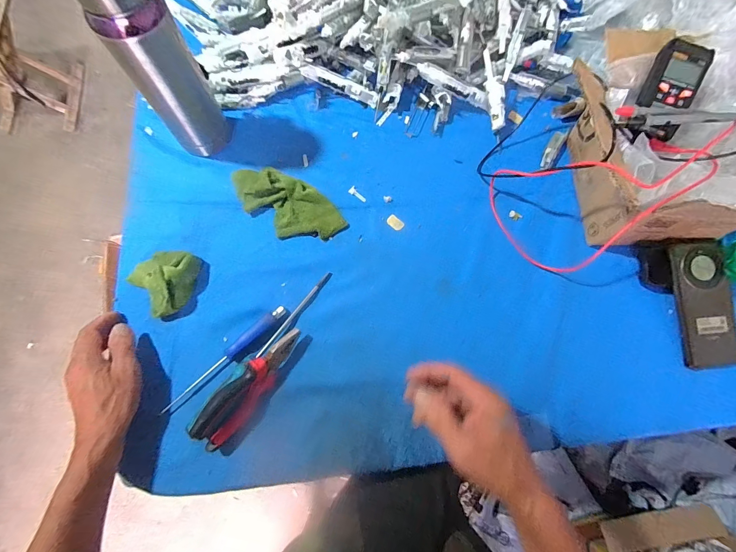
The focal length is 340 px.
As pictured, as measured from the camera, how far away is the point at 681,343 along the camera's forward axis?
1.431 feet

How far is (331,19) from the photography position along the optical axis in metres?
0.520

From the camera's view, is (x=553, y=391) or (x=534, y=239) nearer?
(x=553, y=391)

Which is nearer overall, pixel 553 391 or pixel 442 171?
pixel 553 391

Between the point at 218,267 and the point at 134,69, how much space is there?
25.0 centimetres

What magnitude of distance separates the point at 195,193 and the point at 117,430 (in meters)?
0.327

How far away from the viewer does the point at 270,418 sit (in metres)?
0.411

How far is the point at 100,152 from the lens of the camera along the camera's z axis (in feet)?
4.191

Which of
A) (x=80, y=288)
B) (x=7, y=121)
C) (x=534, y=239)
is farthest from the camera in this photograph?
(x=7, y=121)

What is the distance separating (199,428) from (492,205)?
484mm

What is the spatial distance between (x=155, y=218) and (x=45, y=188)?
112.8 centimetres

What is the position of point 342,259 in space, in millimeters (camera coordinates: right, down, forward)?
(-36, -23, 477)

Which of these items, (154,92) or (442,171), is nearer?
(154,92)

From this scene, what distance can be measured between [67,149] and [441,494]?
1.627m

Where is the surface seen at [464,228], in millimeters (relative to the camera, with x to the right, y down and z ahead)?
(143, -70, 496)

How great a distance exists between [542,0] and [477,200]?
13.50 inches

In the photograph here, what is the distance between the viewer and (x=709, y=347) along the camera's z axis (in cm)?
43.1

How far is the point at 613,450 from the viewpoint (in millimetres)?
859

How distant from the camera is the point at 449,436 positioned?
0.293 m

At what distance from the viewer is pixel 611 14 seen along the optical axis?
0.521 meters

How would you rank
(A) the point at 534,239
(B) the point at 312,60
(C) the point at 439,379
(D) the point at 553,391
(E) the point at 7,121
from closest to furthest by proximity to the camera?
(C) the point at 439,379 < (D) the point at 553,391 < (A) the point at 534,239 < (B) the point at 312,60 < (E) the point at 7,121

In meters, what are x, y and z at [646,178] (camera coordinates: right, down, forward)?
(0.338, -0.118, 0.406)

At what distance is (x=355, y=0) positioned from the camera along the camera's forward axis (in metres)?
0.518
